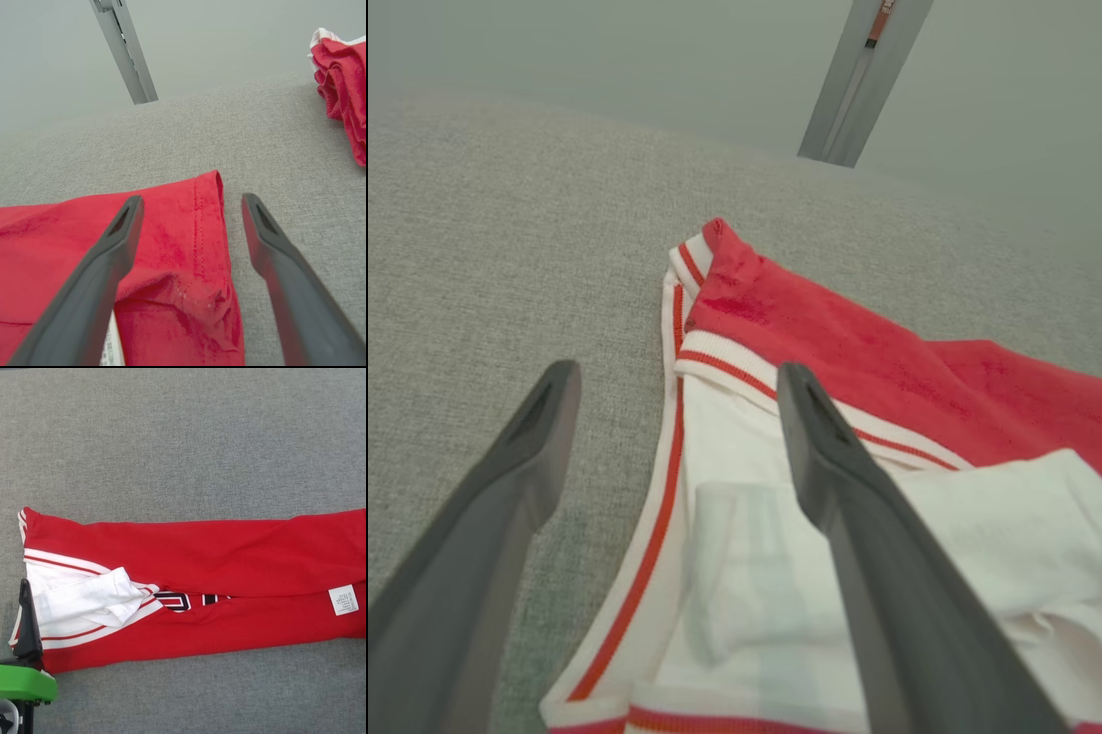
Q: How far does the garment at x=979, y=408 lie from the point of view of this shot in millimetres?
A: roughly 183 mm
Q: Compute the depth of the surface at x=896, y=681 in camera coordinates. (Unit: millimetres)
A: roughly 60 mm
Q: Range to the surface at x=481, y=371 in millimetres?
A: roughly 157 mm
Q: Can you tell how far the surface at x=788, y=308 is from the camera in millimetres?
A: roughly 177 mm
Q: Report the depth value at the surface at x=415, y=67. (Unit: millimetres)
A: roughly 547 mm
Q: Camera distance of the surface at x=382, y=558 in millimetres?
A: roughly 116 mm
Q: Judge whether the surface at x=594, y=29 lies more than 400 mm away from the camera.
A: yes
